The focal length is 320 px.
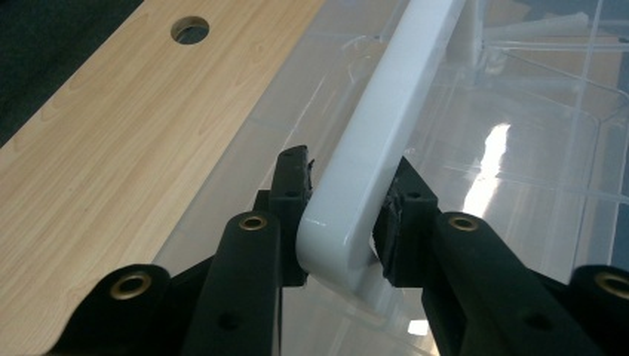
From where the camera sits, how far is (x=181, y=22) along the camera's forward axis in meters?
0.424

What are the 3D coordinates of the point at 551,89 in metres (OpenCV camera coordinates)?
(0.286, -0.107, 0.386)

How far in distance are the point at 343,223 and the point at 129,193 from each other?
0.319 metres

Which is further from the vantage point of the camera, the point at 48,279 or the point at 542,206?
the point at 542,206

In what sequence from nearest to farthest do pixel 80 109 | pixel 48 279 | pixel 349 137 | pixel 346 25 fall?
1. pixel 349 137
2. pixel 48 279
3. pixel 80 109
4. pixel 346 25

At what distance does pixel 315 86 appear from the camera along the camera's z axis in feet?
1.268

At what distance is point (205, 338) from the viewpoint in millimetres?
48

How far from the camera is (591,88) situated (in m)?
0.386

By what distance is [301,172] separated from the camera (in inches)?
3.88

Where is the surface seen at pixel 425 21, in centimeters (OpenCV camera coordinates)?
(4.0, -5.7, 11.6)

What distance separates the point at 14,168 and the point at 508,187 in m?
0.526

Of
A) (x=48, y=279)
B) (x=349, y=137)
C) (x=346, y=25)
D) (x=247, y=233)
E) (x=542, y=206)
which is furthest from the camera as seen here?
(x=346, y=25)

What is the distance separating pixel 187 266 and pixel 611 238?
1.381 feet

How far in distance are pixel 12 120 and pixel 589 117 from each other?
1542mm

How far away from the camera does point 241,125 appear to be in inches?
14.36

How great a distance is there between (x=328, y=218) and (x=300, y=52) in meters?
0.362

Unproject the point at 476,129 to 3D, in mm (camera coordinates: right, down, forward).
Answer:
(184, -55, 364)

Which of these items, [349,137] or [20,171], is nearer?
[349,137]

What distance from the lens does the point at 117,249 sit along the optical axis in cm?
31.2

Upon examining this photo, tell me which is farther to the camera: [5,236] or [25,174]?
[25,174]

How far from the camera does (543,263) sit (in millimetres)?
312

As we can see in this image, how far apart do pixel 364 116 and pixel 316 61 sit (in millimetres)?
327

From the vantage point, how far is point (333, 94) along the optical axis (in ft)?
1.255
